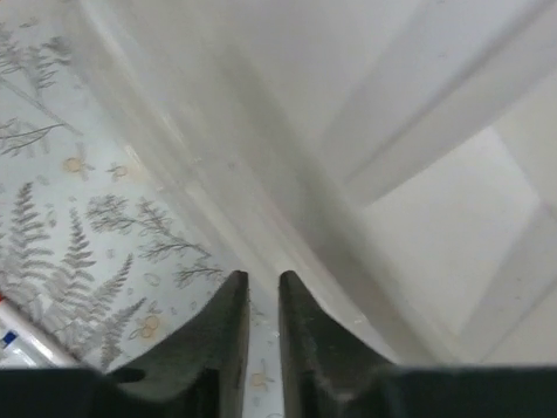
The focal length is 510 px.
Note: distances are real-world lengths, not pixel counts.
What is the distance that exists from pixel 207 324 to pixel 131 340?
0.745 ft

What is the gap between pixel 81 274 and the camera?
29.7 cm

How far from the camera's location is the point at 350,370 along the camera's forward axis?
0.253 feet

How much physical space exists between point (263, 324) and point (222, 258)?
0.168 feet

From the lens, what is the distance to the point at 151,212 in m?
0.31

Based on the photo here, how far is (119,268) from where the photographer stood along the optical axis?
0.997 feet

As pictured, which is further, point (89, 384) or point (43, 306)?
point (43, 306)

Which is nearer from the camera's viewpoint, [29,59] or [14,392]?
[14,392]

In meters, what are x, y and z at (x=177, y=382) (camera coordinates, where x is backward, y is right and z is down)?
(-0.069, -0.014, 0.024)

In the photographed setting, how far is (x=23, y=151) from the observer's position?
11.38 inches

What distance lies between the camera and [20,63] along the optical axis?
0.949ft

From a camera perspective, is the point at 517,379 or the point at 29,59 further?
the point at 29,59

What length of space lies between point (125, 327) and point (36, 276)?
0.196 ft

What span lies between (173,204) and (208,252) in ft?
0.12

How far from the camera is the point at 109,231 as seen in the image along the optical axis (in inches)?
11.91

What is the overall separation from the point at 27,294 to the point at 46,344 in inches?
1.23

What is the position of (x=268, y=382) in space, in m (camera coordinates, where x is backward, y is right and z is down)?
(-0.330, -0.007, 0.114)

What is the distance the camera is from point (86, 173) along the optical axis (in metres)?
0.30

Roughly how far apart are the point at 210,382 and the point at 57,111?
260 mm

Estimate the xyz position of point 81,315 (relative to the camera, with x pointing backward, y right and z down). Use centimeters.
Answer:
(-29.7, -11.8, 6.3)

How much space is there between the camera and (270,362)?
13.02 inches
